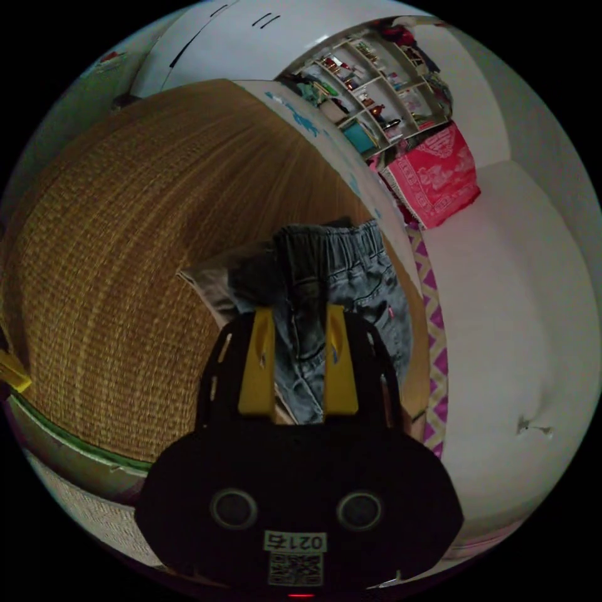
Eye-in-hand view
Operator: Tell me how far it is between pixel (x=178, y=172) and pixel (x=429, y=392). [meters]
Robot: 1.770 m
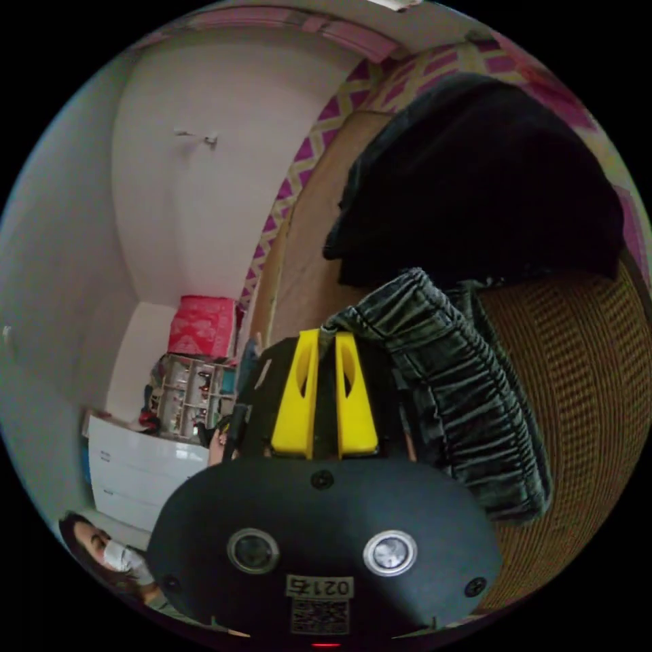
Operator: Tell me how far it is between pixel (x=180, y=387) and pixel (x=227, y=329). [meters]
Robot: 1.139 m
